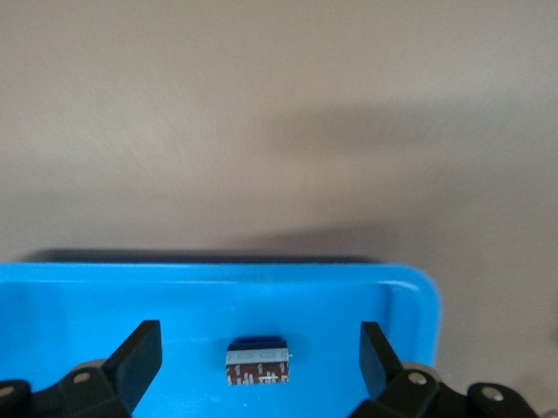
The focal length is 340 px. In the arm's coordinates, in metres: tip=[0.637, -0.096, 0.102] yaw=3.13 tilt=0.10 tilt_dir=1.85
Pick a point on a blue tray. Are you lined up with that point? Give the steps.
Blue tray: pixel (66, 313)
Where the gripper would land: (263, 286)
Error right in the picture: about -0.155 m
Error up in the picture: about -0.030 m
Picture right, in the arm's axes = (cos(yaw), sin(yaw)) = (cos(3.13), sin(3.13)) = (-1.000, 0.012)
Picture up, in the arm's axes = (-sin(yaw), cos(yaw)) = (-0.012, -1.000)
Move = error right * picture right + error up * picture up = -0.155 * (-1.000, 0.012) + (-0.030) * (-0.012, -1.000) = (0.155, 0.028) m
Goal = tip + move = (0.637, -0.096) + (0.155, 0.028) = (0.792, -0.068) m
Distance to move = sqrt(0.155^2 + 0.028^2) = 0.158 m
Lined up (within 0.02 m)? 0.158 >= 0.02, so no
